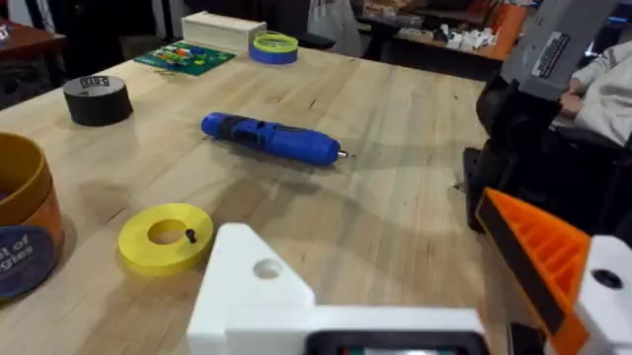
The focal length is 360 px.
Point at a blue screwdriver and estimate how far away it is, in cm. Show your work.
Pixel: (272, 139)
Opposite edges: (202, 122), (346, 155)
Span in pixels = sqrt((346 - 202)^2 + (155 - 122)^2) = 148 px
Real span: about 21.5 cm
Distance = focal length * real span / span in pixels = 360 * 21.5 / 148 = 52.3 cm
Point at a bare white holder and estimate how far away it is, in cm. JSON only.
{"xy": [252, 287], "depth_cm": 12.4}
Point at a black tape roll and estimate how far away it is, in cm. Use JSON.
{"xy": [97, 99], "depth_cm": 52.2}
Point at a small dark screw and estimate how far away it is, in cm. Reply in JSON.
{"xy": [189, 235], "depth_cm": 34.7}
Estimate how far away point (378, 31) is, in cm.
191.2
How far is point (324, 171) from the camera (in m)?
0.501
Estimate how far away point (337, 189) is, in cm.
46.9
